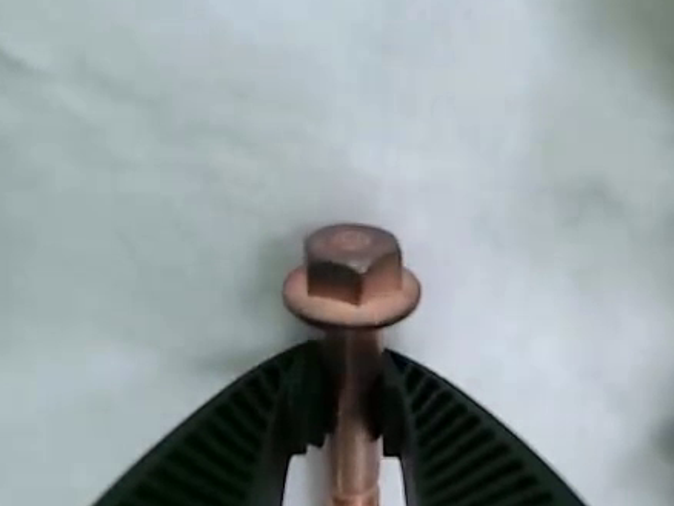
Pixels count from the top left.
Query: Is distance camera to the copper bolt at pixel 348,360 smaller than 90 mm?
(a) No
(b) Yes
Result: (a)
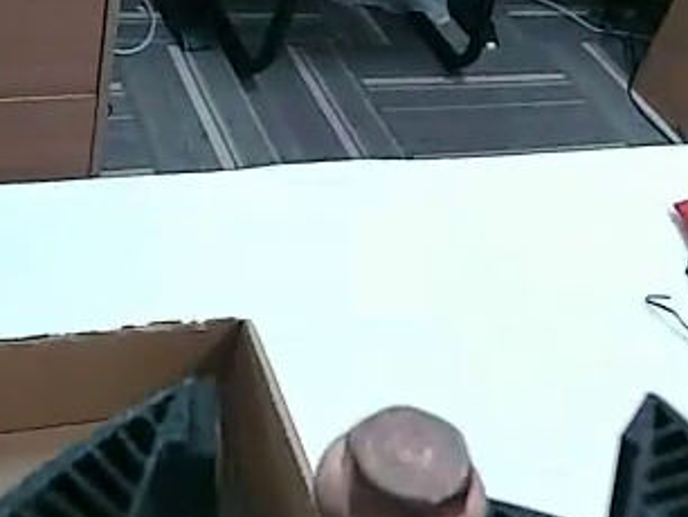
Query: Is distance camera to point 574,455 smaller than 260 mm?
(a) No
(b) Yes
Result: (a)
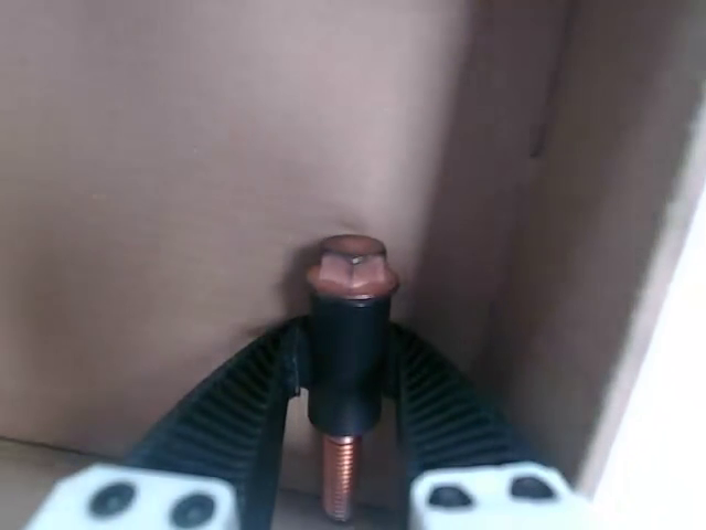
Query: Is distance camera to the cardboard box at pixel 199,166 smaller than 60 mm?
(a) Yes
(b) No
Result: (b)
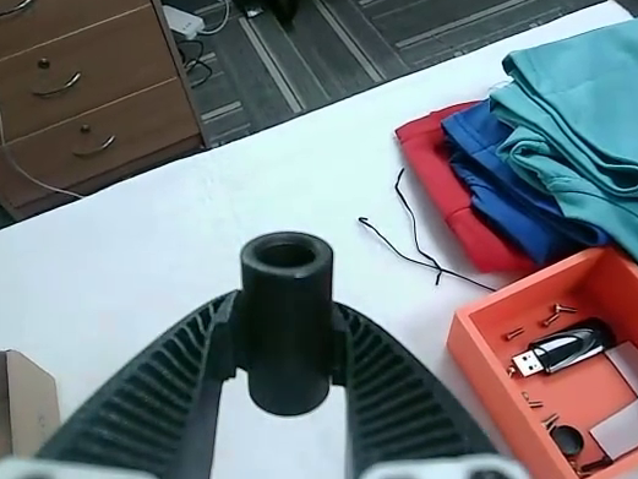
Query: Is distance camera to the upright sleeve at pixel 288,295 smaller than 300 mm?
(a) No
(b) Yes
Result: (b)
